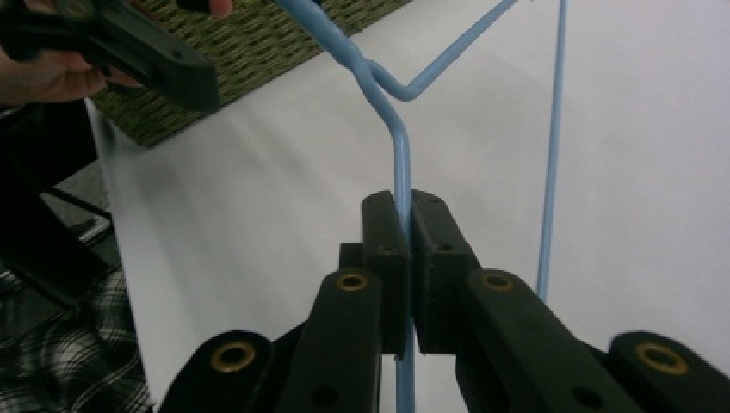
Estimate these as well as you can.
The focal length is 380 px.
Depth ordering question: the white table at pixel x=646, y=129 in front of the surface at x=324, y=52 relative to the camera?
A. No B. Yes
B
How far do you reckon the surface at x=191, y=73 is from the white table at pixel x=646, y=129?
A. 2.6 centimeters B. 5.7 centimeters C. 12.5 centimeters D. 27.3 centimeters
D
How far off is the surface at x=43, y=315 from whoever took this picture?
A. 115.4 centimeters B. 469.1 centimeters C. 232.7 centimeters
A
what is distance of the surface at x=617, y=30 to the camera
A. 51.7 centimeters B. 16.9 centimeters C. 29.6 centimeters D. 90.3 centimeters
C
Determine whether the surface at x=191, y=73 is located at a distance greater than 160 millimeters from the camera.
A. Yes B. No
B
